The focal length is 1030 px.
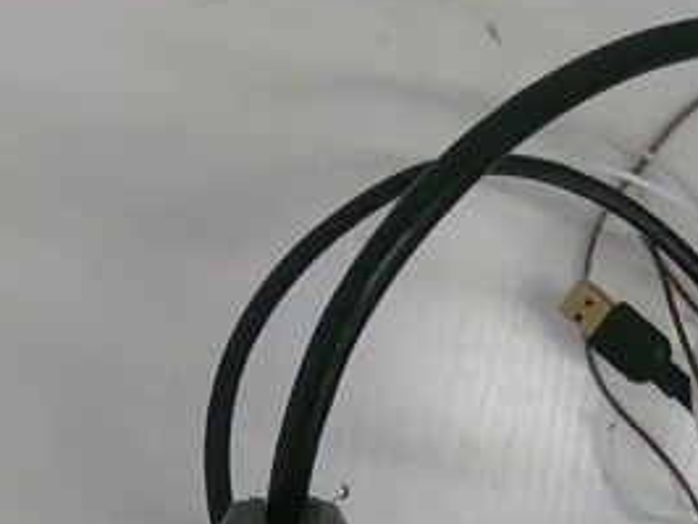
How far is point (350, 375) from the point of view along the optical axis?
320 millimetres

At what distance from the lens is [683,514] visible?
1.033 feet

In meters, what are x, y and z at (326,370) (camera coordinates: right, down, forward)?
(-0.003, 0.014, 0.135)

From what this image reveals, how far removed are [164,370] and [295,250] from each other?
2.23 inches

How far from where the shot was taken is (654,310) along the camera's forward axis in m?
0.318

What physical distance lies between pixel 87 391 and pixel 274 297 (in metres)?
0.067

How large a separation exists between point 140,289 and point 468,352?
104mm

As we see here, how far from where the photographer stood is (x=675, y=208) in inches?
12.60

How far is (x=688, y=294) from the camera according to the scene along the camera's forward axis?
0.318 meters

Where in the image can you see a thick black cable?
[578, 189]

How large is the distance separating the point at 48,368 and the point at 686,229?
20.2 cm

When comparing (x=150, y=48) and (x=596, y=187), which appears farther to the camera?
(x=150, y=48)

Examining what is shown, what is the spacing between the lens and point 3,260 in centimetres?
32.6

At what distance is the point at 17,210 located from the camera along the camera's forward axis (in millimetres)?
326

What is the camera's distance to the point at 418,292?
321 millimetres

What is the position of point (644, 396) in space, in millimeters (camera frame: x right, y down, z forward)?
(90, 42, 317)
